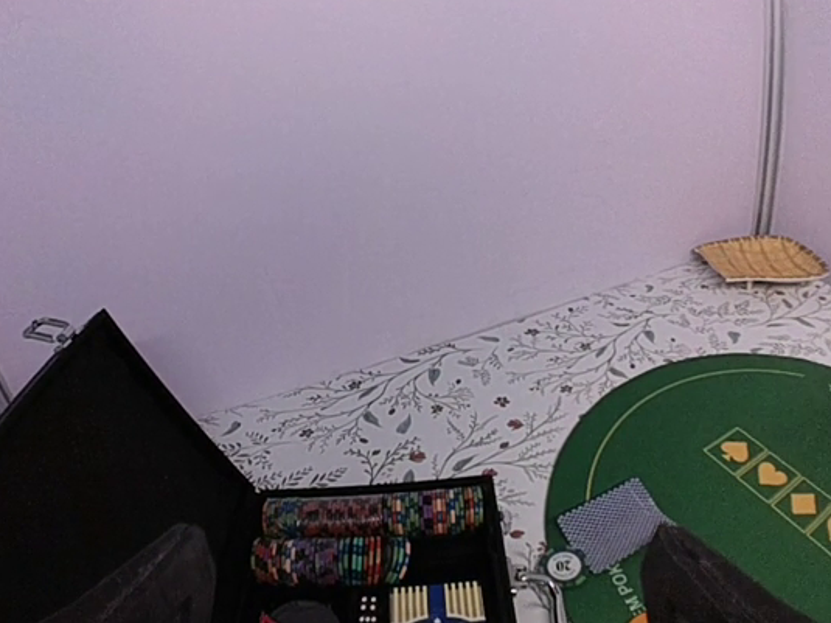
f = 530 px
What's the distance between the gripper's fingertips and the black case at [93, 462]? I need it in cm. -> 29.3
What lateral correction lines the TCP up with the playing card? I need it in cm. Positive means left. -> -15.3
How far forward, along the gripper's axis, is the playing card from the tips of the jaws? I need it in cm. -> 20.7
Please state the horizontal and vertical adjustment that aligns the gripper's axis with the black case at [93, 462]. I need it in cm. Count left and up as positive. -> [21.5, -13.4]
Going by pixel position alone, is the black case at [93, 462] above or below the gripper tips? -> above
